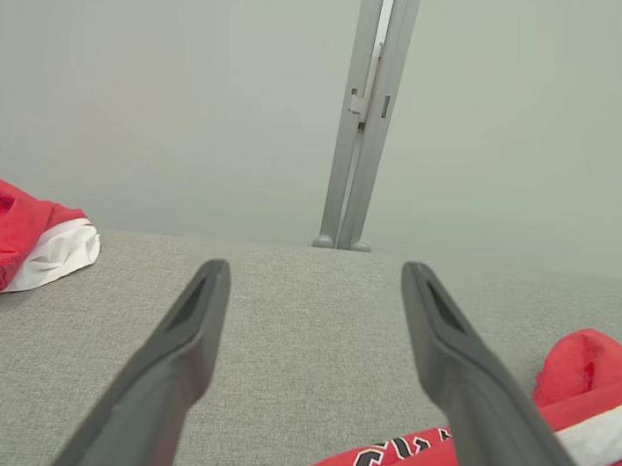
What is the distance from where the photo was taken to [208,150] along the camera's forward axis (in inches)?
27.73

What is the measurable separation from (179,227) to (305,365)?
52.7 centimetres

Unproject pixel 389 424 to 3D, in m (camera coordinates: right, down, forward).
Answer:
(0.048, 0.116, 0.256)

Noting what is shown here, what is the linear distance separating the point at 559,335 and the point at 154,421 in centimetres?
39.9

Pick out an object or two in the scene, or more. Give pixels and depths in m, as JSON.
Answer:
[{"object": "back wall", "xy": [90, 81], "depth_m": 0.640}]

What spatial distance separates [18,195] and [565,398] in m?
0.412

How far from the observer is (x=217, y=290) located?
0.095 meters

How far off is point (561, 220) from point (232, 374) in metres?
0.767

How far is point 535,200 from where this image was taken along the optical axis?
0.796 m

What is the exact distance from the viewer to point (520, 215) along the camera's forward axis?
80.7 centimetres

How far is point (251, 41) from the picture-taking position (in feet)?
2.118

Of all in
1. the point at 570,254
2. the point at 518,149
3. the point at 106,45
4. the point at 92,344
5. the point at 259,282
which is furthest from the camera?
the point at 570,254

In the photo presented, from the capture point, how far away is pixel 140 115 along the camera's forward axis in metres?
0.670

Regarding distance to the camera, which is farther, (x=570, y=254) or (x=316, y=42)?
(x=570, y=254)

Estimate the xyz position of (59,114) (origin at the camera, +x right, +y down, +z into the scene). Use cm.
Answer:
(-38.8, -18.3, 65.4)

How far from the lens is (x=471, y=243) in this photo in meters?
0.822

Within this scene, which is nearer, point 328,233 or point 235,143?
point 235,143

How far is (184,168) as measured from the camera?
0.712 m
